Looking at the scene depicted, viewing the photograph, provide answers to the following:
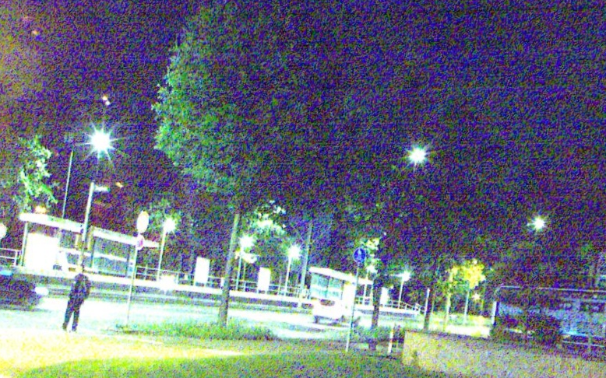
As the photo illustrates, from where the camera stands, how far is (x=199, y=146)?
78.8 feet

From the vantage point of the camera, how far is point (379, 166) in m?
37.2

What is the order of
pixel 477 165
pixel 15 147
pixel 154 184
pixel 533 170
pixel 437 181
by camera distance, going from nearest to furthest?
pixel 437 181 < pixel 477 165 < pixel 15 147 < pixel 533 170 < pixel 154 184

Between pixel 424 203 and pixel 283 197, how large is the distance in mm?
12000

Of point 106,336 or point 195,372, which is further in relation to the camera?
point 106,336

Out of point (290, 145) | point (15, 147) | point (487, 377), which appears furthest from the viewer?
point (15, 147)

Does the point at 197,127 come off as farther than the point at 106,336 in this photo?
Yes

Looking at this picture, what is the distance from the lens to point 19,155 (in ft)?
179

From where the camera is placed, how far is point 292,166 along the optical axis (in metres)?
23.4

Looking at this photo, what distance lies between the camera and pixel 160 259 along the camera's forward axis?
7232 centimetres

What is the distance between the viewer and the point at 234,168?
77.0 ft

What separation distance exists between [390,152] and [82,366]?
2881 centimetres

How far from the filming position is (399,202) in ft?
116

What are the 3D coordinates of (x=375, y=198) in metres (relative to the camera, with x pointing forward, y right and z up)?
(39.11, 3.51, -0.51)

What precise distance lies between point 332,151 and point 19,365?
15.1 m

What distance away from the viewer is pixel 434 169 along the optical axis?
37601mm

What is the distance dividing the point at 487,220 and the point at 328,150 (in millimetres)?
23544

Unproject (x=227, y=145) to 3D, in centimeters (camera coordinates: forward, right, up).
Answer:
(2353, -232, 126)

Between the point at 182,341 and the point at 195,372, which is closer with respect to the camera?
the point at 195,372

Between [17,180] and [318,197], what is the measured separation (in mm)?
37329

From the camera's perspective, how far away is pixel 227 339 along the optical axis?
2264 cm

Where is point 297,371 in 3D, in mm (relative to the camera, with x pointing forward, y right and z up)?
(8281, -56, -1908)

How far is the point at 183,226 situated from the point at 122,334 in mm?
52832
